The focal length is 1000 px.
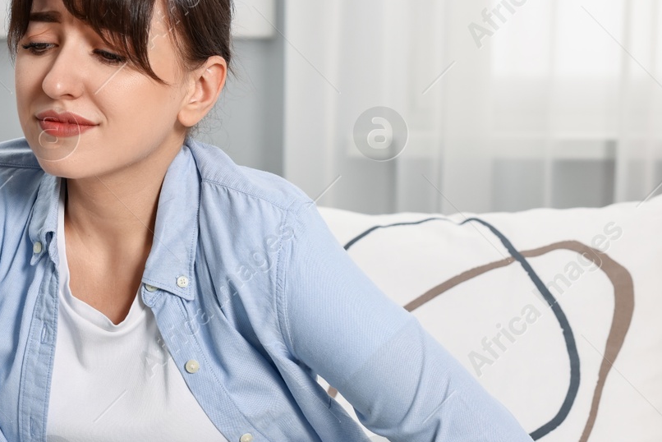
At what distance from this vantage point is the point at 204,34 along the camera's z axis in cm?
91

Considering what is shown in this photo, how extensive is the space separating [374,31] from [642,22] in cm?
51

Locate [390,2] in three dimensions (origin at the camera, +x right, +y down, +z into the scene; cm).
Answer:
(12, -45, 213)

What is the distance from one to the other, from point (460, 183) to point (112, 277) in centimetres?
124

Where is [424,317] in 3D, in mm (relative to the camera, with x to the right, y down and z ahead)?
(114, 120, 1254)

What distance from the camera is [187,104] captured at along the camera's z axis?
934 mm

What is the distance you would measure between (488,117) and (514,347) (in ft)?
2.95

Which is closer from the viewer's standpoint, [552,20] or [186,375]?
[186,375]

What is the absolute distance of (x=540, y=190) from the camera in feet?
6.81

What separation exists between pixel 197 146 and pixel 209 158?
1.0 inches

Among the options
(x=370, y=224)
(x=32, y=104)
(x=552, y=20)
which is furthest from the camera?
(x=552, y=20)

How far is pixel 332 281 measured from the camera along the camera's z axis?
0.88 metres

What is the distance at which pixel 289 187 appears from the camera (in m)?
0.97

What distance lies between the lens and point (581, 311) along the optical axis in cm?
127

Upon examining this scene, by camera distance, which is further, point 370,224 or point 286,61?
point 286,61

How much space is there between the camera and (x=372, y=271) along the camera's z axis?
4.23 feet

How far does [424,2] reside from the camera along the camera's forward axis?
6.93 ft

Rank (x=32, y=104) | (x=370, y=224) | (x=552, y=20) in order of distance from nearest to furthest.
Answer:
1. (x=32, y=104)
2. (x=370, y=224)
3. (x=552, y=20)

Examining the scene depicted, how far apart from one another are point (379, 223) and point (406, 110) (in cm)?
82

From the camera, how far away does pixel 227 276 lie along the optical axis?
0.89 m

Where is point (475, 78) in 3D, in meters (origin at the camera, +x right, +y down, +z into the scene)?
(0.28, -0.28, 2.08)

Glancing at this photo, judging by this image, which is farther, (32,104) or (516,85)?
(516,85)

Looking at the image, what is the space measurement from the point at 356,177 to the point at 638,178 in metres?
0.56
